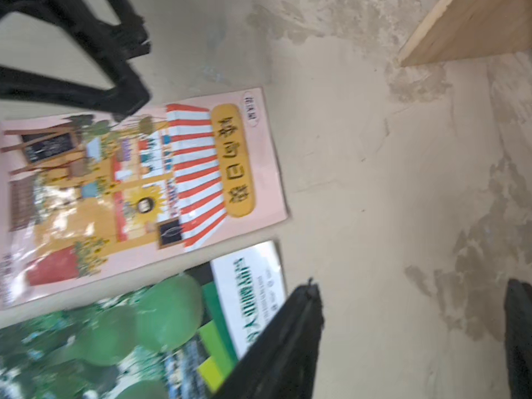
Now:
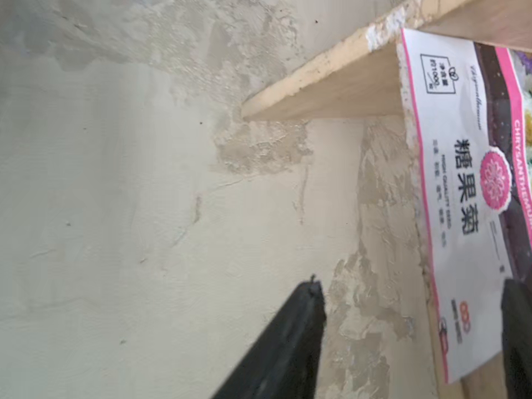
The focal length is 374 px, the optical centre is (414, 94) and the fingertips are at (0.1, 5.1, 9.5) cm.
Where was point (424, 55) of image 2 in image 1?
out of view
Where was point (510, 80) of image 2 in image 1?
out of view
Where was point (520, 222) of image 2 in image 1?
out of view
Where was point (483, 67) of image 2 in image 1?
out of view
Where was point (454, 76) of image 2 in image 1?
out of view
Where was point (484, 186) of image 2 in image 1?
out of view
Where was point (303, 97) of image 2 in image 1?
[447, 19]
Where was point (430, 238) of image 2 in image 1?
out of view
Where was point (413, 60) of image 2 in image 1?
out of view
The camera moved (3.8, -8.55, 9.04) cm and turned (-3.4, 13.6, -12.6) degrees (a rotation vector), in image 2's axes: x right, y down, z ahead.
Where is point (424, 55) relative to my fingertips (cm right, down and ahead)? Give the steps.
Same point in image 1: out of view, so can't triangulate
Depth by eye: about 14.3 cm
Right of the camera = (x - centre x) * depth / focal length = (424 - 414) * 14.3 / 374 = 0.4 cm
Down from the camera = (y - centre y) * depth / focal length = (55 - 94) * 14.3 / 374 = -1.5 cm
Offset = (right, down, depth) - fingertips = (0.4, -1.5, 14.3) - (0.1, 5.1, 9.5) = (0.3, -6.6, 4.8) cm
Between the fingers? no
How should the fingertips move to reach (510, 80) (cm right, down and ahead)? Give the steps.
Same point in image 1: out of view, so can't triangulate
Depth by eye: about 17.7 cm
Right of the camera = (x - centre x) * depth / focal length = (510 - 414) * 17.7 / 374 = 4.5 cm
Down from the camera = (y - centre y) * depth / focal length = (80 - 94) * 17.7 / 374 = -0.7 cm
Offset = (right, down, depth) - fingertips = (4.5, -0.7, 17.7) - (0.1, 5.1, 9.5) = (4.4, -5.8, 8.2) cm
Between the fingers? no
